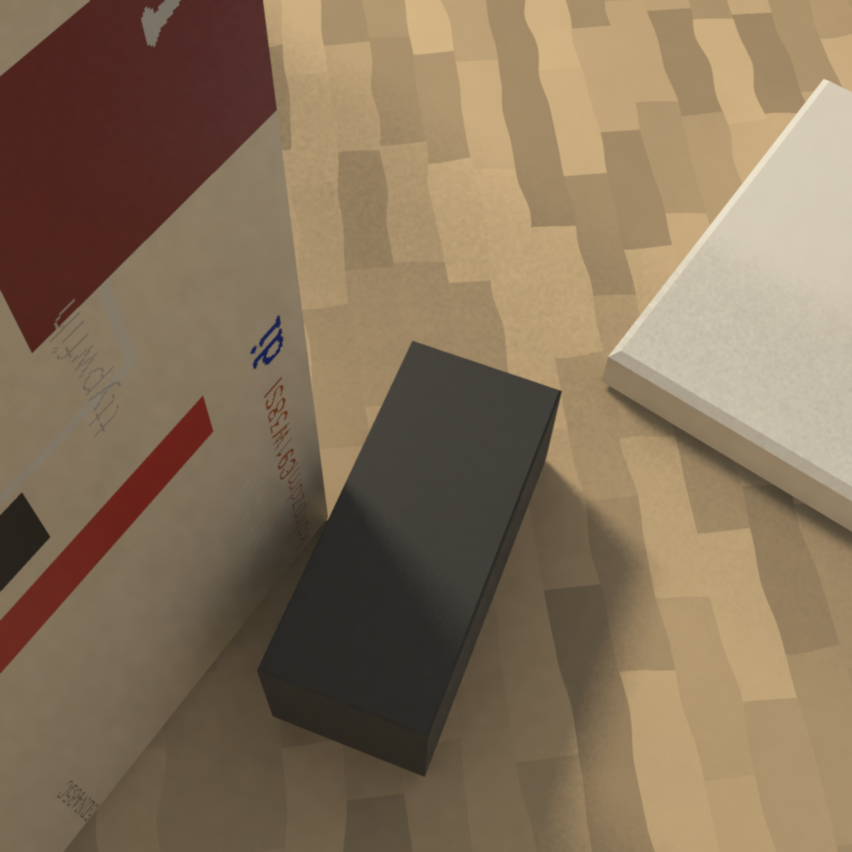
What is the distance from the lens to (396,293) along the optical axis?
11.87 inches

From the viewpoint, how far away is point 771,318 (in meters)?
0.282

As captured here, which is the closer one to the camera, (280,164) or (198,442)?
(280,164)

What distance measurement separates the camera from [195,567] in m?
0.216

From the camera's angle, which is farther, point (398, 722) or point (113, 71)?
point (398, 722)

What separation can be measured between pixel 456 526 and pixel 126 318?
0.100 meters

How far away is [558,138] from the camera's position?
1.077 feet

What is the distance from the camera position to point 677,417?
0.279 metres

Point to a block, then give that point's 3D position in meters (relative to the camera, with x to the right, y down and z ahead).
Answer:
(411,558), at (-0.003, 0.026, 0.231)

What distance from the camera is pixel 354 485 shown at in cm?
23.8

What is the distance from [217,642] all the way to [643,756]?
0.092 meters

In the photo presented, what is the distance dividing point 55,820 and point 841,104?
0.260 metres

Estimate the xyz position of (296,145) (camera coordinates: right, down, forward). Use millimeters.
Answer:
(-36, -77, 325)

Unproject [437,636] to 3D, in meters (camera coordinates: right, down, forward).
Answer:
(0.002, 0.040, 0.223)

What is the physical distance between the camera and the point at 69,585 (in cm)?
17.6

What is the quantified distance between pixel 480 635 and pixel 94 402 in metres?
0.126

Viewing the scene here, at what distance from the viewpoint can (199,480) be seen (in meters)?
0.198

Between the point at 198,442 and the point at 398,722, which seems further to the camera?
the point at 398,722
